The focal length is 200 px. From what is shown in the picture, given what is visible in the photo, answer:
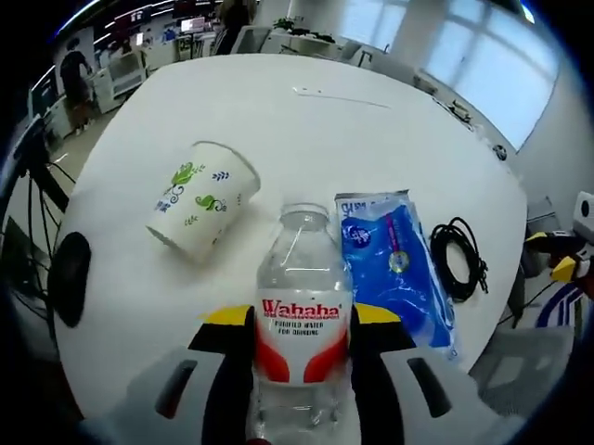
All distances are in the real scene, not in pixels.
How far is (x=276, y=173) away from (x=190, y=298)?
0.15 meters

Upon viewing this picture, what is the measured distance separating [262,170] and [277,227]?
0.08 meters

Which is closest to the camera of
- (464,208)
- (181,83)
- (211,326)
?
(211,326)

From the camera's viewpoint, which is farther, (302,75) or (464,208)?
(302,75)

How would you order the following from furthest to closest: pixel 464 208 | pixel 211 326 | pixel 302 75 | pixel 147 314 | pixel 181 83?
pixel 302 75, pixel 181 83, pixel 464 208, pixel 147 314, pixel 211 326

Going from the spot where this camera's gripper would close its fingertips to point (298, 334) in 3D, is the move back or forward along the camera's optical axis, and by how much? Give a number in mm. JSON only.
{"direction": "back", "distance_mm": 48}

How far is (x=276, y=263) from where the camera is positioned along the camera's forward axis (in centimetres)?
9.2

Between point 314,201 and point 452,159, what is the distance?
0.44 m

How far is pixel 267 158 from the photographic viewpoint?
225 millimetres

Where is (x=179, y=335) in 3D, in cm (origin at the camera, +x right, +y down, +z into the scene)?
(-9.3, 8.6, 10.7)

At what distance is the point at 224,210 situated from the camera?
0.420ft

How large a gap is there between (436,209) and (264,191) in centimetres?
24.6

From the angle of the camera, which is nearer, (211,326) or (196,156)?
(211,326)

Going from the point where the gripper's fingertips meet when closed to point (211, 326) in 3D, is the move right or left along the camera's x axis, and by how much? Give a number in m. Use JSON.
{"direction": "left", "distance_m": 0.042}

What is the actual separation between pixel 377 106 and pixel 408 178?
29.8cm

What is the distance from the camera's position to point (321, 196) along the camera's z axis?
0.21 metres

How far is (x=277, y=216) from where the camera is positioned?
0.18m

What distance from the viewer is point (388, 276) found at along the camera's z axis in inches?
5.64

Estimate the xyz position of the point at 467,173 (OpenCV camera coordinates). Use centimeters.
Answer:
(43.5, -12.5, 37.4)

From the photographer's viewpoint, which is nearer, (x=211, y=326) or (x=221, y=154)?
(x=211, y=326)

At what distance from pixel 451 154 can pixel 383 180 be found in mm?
364

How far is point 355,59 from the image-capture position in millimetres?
2127

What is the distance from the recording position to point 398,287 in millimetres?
136

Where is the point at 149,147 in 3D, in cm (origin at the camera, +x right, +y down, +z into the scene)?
(-21.9, -10.4, 20.2)

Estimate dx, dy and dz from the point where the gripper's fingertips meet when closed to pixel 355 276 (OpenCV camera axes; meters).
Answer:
(0.042, -0.007, 0.020)

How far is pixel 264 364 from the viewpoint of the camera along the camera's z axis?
0.253ft

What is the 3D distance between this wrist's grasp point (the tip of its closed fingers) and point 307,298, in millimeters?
47
